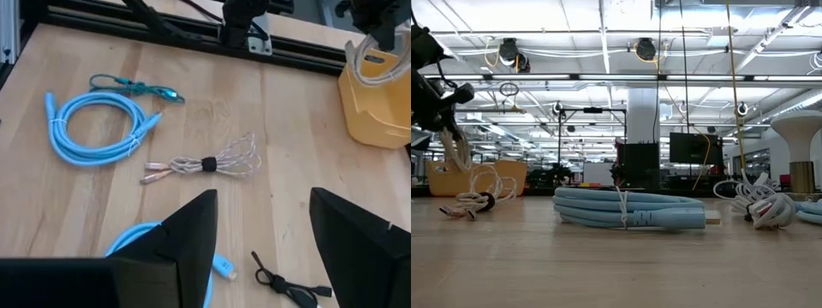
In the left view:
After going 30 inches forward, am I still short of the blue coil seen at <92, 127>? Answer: no
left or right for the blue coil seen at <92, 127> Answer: left
